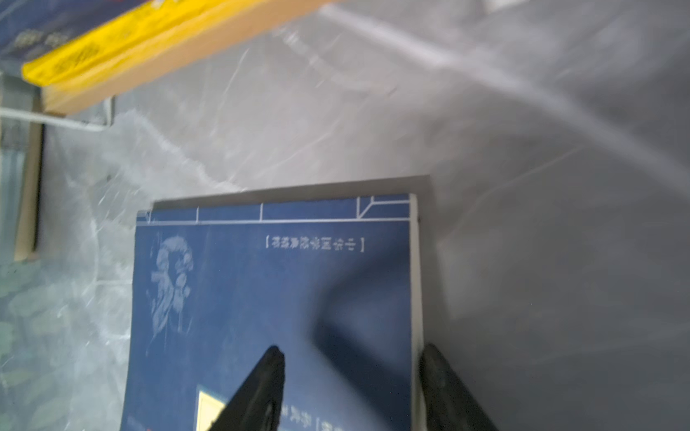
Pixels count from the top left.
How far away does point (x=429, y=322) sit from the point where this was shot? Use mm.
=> ~97 mm
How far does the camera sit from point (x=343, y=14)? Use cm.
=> ~11 cm
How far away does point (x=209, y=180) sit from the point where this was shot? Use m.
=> ~0.16 m
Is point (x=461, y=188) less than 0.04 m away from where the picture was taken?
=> no
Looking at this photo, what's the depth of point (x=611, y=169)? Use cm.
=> ~7 cm
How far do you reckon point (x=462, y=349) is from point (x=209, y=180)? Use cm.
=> ~15 cm
